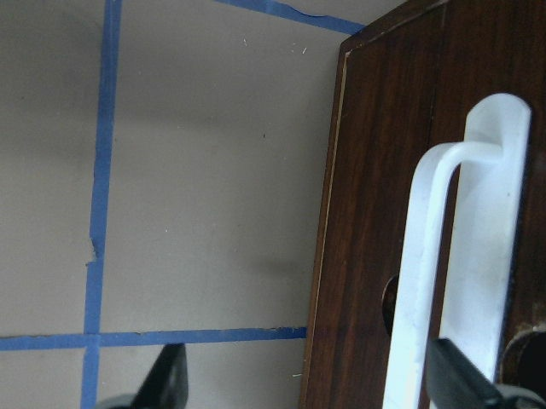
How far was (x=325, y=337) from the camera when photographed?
289mm

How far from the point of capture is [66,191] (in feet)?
0.830

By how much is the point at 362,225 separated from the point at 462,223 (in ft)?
0.303

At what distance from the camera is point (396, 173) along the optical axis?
226 millimetres

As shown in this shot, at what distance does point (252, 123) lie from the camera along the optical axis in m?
0.289

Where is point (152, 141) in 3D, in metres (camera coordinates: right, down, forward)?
(-0.085, -0.041, 0.267)

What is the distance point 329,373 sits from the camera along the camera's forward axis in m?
0.280

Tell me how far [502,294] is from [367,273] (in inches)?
3.97

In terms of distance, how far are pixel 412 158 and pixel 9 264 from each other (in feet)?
0.826

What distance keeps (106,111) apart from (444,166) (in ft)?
0.690

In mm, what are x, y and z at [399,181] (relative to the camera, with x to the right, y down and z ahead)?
(69, -12, 223)

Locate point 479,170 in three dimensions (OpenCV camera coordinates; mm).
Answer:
(81, -13, 159)

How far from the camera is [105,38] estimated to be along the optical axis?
25.2 cm

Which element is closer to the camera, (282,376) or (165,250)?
(165,250)

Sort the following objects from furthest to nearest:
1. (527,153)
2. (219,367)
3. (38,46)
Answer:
(219,367) > (38,46) > (527,153)

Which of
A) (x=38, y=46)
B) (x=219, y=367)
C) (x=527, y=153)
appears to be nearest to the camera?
(x=527, y=153)

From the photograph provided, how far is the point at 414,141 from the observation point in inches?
8.43

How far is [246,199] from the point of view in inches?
11.54

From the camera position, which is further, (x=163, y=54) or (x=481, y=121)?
(x=163, y=54)

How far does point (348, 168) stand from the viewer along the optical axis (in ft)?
0.910

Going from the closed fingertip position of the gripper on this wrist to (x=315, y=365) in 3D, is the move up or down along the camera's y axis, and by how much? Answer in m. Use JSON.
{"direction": "down", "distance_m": 0.065}

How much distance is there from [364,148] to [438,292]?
11.2cm

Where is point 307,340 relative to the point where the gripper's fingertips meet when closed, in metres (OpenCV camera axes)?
(0.013, 0.051, 0.157)

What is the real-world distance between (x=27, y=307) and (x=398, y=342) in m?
0.230

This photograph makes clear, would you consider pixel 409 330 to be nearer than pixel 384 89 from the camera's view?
Yes

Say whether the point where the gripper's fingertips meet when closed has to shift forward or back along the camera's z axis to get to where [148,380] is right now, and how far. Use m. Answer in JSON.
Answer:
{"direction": "back", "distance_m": 0.041}

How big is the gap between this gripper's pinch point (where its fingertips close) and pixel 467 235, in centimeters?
8.2
